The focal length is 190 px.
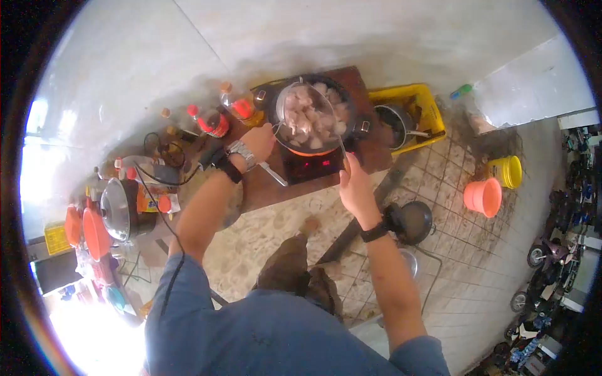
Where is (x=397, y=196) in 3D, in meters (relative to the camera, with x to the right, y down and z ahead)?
(0.638, 0.063, 1.407)

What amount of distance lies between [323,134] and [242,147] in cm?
30.0

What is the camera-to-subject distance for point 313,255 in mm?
1378

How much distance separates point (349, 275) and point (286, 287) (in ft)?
3.389

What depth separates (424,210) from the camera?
140.9 cm

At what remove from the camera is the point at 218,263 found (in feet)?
4.456

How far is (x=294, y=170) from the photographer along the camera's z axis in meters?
0.742

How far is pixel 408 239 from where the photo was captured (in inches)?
53.85

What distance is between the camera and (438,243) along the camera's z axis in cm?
142.3

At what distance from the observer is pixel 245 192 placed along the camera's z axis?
735mm

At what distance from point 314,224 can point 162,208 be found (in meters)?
0.966

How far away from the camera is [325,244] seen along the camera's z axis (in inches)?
54.64

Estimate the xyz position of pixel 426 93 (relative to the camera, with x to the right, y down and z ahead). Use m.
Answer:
(0.863, -0.739, 1.185)

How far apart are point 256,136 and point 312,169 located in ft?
1.162

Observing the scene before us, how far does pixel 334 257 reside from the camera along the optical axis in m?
1.397

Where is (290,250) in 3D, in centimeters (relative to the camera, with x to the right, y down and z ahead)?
(-11.5, 29.0, 86.5)
